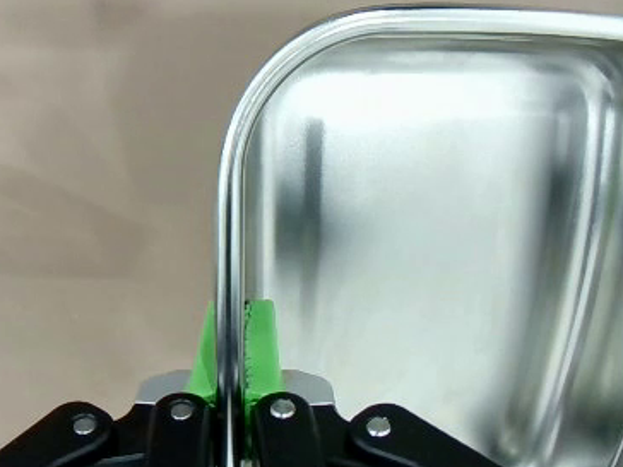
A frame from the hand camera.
Operator: Which object lies further away from the lens, the surface at (136, 81) or the empty tin @ (474, 269)?
Robot: the surface at (136, 81)
Operator: How far is it from the surface at (307, 231) over to the empty tin @ (474, 269)?
Robot: about 6.6 cm
Operator: What distance is the surface at (96, 277) from the camera at?
Robot: about 34.5 cm
Operator: Which is farther away in this picture, the surface at (505, 93) or the surface at (64, 154)?
Robot: the surface at (64, 154)
